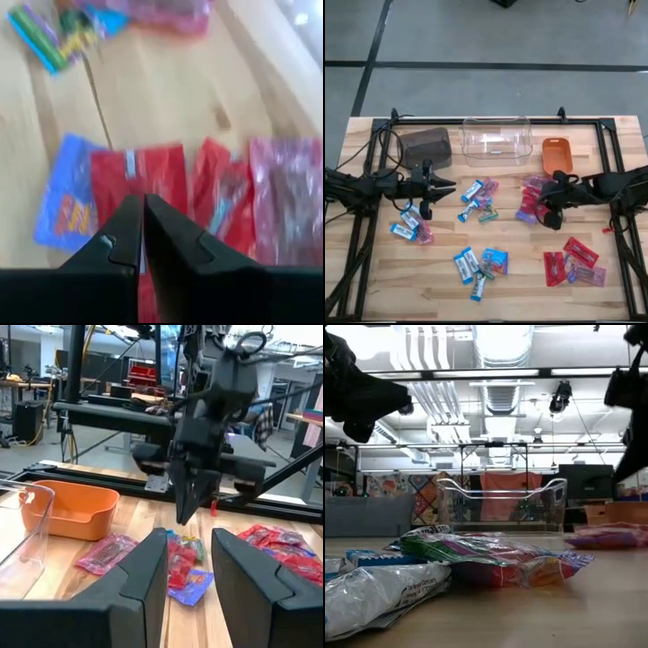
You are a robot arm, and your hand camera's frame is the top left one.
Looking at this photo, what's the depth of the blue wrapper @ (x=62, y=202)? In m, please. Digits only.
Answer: 0.176
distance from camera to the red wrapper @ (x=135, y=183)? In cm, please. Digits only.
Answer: 17.9
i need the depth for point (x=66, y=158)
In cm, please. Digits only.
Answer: 18.6
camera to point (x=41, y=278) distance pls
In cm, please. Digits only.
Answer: 3.2
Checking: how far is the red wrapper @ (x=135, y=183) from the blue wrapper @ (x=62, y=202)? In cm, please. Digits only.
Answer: 4.7
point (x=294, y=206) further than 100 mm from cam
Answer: Yes
